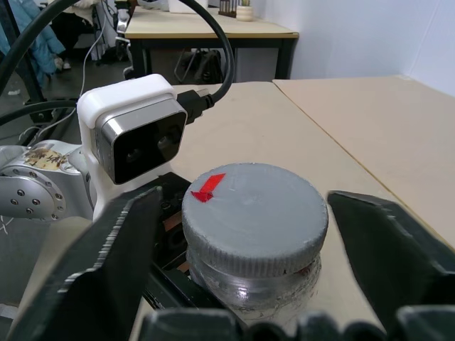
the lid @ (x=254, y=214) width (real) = 4.6 centimetres.
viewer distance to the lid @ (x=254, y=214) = 8.9 centimetres.
